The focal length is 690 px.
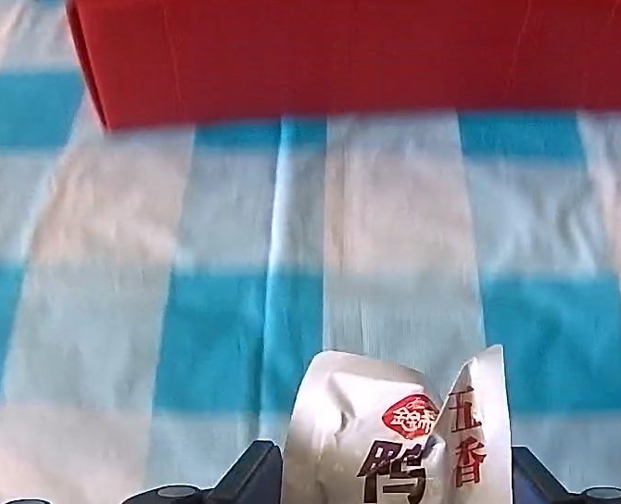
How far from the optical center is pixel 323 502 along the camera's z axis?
0.465ft

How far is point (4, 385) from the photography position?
0.22m

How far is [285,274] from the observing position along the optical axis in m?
0.25

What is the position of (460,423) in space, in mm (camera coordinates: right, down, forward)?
(32, 38, 146)

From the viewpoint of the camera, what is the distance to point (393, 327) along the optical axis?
0.23 meters

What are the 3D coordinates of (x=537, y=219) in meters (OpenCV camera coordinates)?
(0.088, -0.014, 0.260)

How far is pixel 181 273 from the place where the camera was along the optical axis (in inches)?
9.71

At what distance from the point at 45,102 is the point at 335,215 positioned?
0.485 ft

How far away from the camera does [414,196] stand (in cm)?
26.6

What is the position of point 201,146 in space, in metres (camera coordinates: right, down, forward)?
(-0.045, -0.043, 0.282)

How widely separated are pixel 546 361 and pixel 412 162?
0.320 ft

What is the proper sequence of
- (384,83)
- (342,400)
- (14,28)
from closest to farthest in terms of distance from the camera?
(342,400) < (384,83) < (14,28)

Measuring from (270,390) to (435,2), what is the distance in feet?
0.49

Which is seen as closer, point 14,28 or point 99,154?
point 99,154

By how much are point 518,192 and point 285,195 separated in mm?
92

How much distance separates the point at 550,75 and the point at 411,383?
173 millimetres

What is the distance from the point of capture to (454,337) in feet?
0.76

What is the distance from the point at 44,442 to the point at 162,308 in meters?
0.06

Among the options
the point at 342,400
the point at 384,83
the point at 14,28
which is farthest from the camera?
the point at 14,28

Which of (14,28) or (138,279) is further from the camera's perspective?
(14,28)

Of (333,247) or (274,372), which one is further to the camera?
(333,247)

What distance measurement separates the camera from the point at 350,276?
24.5 cm

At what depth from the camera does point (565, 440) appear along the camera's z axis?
0.21 m
